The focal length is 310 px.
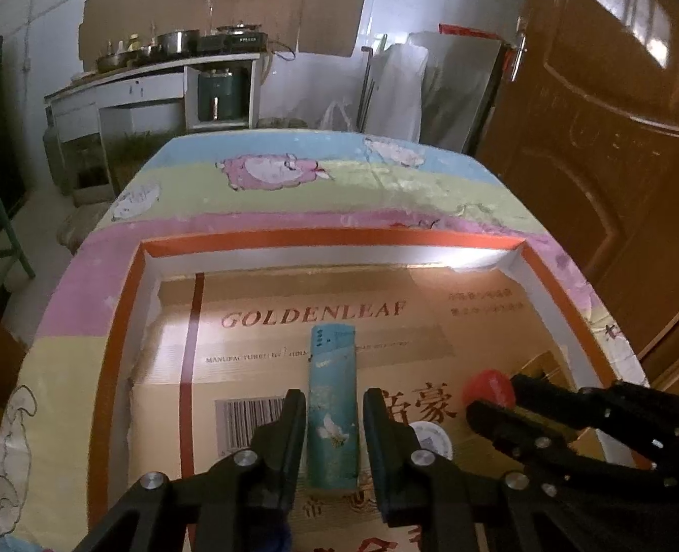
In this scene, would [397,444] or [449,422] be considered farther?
[449,422]

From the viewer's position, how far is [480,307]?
0.209 m

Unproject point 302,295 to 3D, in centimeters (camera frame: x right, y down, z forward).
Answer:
(-2.3, 1.2, 19.3)

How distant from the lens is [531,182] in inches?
28.02

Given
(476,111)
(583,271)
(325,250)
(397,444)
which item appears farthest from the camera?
(476,111)

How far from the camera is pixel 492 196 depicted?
39.3 centimetres

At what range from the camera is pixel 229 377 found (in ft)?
0.460

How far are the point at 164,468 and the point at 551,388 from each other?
0.636 ft

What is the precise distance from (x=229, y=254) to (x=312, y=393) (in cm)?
10.8

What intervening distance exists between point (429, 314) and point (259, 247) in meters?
0.117

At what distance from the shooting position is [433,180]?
0.383 metres

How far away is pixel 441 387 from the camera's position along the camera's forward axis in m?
0.154

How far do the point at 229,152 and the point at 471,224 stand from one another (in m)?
0.310

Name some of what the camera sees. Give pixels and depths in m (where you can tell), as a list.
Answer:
- orange-rimmed tray (325, 240): 0.203 m
- wooden door (620, 115)
- teal lighter (333, 405): 0.126 m

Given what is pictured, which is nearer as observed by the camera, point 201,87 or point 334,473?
point 334,473

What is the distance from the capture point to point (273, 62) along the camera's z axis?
148.0cm

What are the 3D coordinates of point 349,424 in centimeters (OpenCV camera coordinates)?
(0.4, 6.2, 12.0)

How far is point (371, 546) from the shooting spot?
0.094 m
